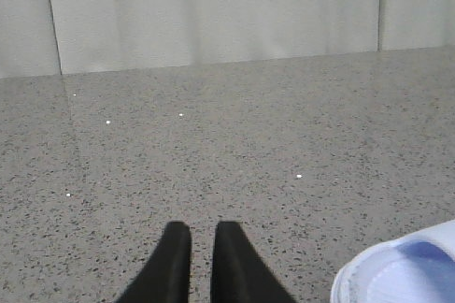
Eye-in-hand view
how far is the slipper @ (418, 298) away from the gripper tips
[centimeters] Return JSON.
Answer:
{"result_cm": 12.6}
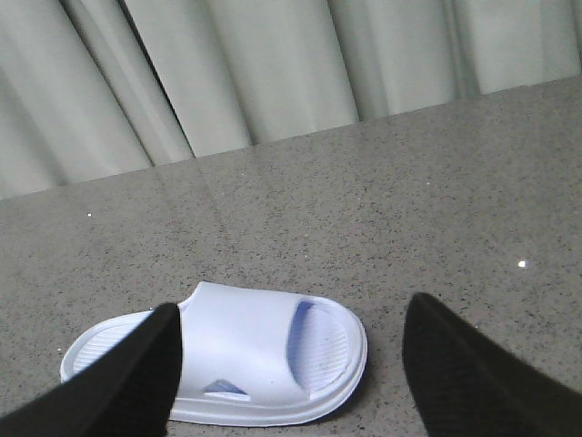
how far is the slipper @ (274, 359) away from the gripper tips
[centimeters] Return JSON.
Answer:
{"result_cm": 17.8}
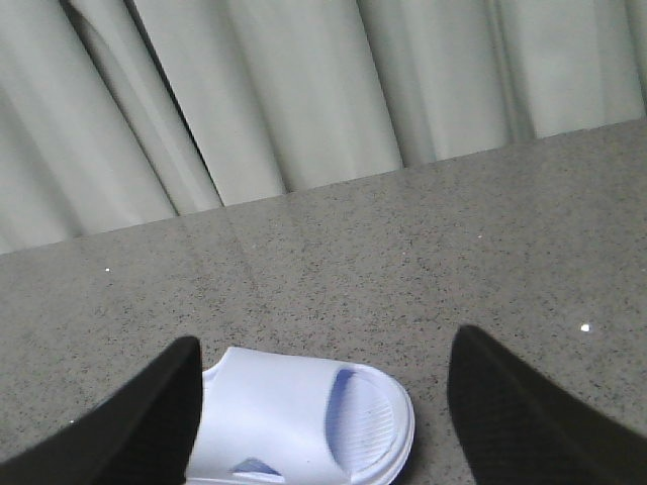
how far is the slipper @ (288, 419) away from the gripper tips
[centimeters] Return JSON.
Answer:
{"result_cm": 19.3}
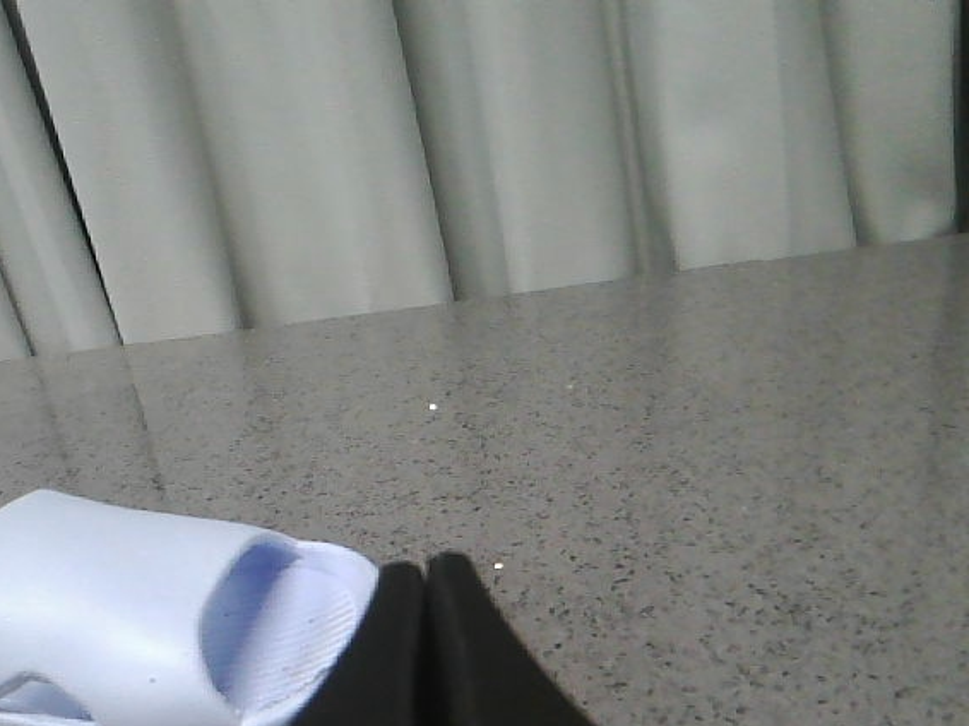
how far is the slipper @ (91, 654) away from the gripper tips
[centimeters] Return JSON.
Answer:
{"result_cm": 14.0}
